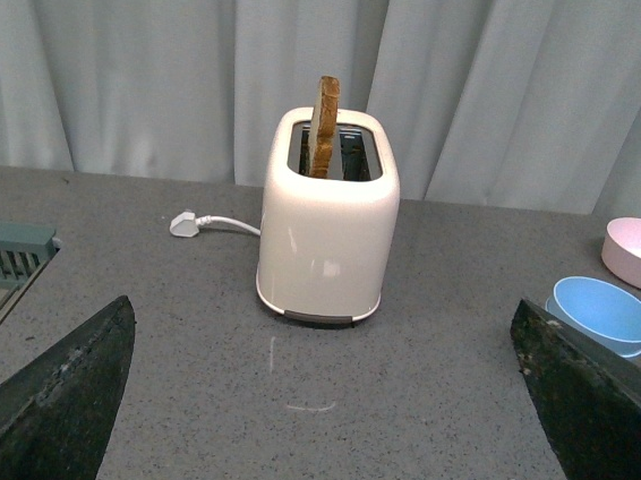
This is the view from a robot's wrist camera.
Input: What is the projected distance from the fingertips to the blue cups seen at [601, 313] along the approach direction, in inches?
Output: approximately 10.0 in
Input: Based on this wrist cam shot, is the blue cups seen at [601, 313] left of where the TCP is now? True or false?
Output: false
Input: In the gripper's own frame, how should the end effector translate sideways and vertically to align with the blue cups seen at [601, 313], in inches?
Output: 11.9 in to the right, then 8.4 in down
